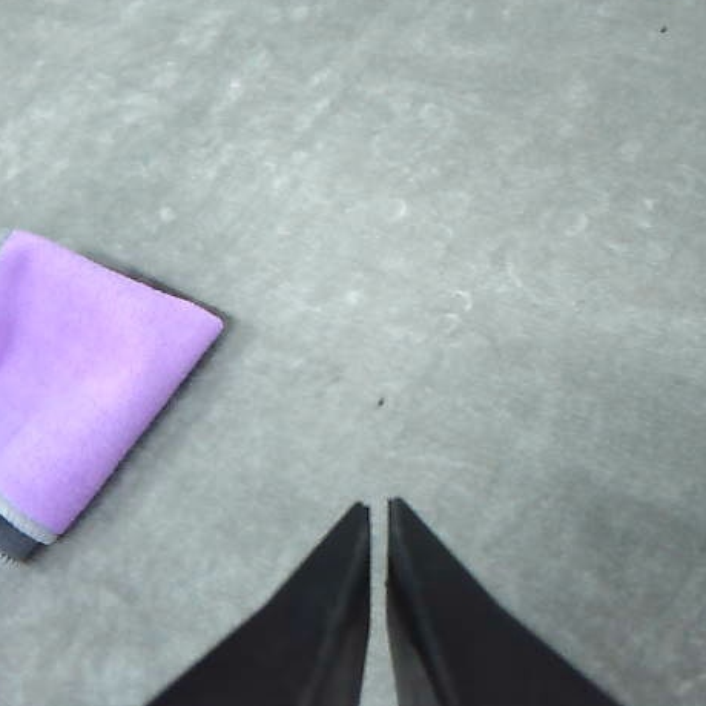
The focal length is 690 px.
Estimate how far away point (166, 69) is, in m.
0.44
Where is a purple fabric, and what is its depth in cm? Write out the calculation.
Location: (82, 352)
Opposite edges: (2, 504), (118, 274)
Span in pixels = √((118 - 2)² + (504 - 274)²) = 258 px
True span ≈ 10.8 cm
Depth = focal length · true span / span in pixels = 690 · 10.8 / 258 = 28.9 cm
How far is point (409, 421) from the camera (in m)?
0.28
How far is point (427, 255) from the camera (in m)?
0.32
